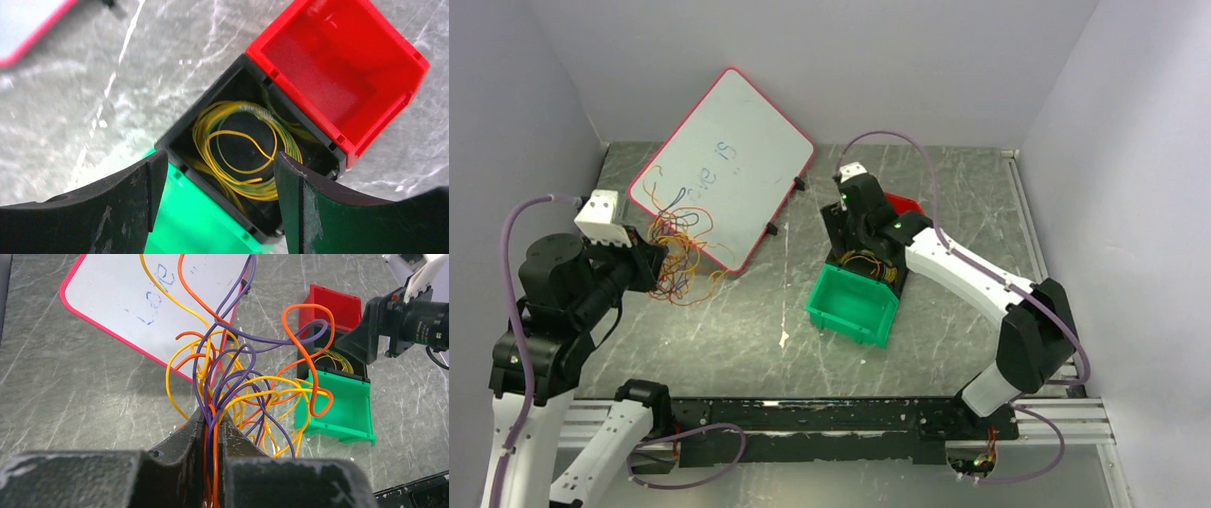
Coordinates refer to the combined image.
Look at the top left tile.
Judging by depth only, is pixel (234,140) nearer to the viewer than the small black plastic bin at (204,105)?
no
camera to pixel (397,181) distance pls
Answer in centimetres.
roughly 31.1 cm
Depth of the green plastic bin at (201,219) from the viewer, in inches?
roughly 11.8 in
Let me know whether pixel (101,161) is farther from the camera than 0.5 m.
no
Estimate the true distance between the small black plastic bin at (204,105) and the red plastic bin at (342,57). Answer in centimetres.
roughly 19.8 cm
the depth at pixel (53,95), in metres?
roughly 0.285 m
